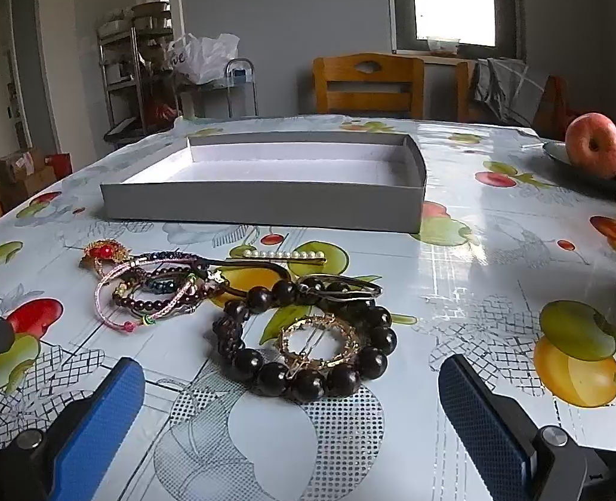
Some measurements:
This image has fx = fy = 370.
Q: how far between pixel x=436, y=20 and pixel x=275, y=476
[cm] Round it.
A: Approx. 161 centimetres.
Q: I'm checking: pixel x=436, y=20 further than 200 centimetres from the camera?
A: No.
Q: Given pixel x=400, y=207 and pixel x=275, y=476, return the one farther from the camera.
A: Pixel x=400, y=207.
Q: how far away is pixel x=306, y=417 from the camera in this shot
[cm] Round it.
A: Approx. 14 centimetres.
